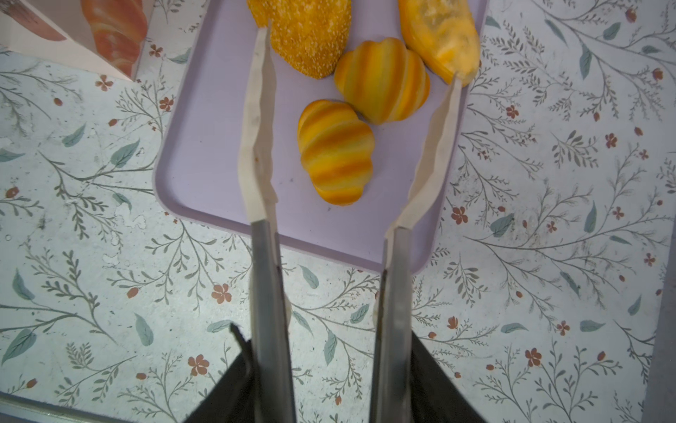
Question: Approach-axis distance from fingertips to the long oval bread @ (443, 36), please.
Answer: About 20 cm.

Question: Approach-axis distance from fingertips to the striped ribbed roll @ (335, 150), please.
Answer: About 13 cm.

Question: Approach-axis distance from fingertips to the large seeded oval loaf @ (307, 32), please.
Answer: About 19 cm.

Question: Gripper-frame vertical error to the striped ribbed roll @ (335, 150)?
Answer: 4 cm up.

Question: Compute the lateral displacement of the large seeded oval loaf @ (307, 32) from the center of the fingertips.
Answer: 2 cm to the left.

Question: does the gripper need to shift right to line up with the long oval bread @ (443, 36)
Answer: Yes.

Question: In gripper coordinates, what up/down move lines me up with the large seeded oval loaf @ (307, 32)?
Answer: 12 cm up.

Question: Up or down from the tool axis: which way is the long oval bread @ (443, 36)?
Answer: Up.

